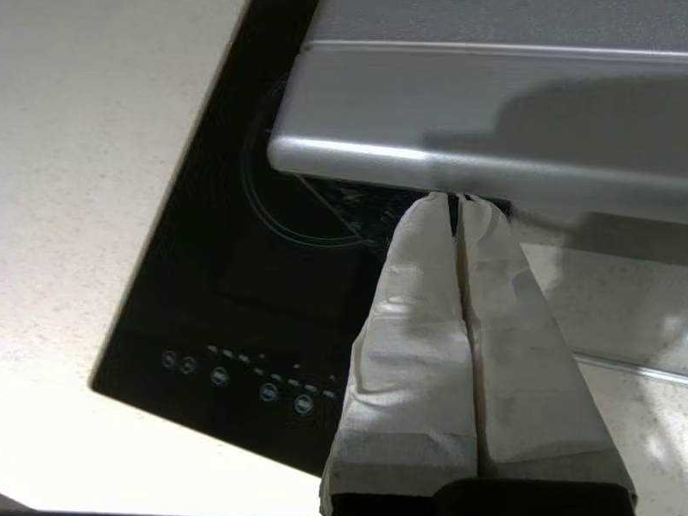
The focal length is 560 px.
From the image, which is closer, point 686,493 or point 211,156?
point 686,493

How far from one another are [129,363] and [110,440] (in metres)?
0.061

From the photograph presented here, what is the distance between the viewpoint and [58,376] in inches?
19.83

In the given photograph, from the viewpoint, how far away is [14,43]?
69.6cm

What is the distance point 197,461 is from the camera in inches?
16.80

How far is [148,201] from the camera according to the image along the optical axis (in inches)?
20.86

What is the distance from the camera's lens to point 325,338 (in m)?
0.411

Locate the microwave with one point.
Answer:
[621, 0]

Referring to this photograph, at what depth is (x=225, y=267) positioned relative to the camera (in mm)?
468

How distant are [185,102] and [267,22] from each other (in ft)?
0.365

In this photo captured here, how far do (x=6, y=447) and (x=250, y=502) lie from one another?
0.244 meters

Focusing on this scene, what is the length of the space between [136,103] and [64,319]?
224mm

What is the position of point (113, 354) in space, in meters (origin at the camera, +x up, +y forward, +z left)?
(-0.080, 0.487, 0.193)

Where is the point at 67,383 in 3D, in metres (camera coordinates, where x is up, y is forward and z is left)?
(-0.107, 0.498, 0.235)

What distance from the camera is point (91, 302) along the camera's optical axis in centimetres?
51.7

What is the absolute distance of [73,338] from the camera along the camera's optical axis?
0.511 metres

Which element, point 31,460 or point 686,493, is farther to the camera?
point 31,460

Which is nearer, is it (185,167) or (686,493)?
(686,493)
